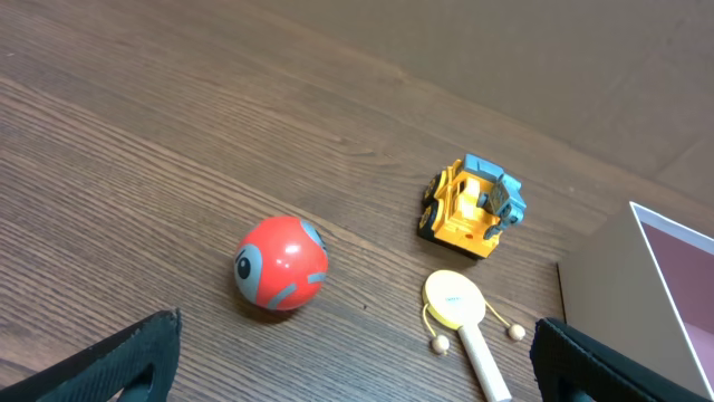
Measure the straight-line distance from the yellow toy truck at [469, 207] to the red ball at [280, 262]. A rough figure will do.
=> Roughly 16 centimetres in a straight line.
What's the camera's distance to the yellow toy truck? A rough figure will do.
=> 29 centimetres from the camera.
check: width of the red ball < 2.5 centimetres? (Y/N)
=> N
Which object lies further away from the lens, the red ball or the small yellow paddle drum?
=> The small yellow paddle drum is the more distant one.
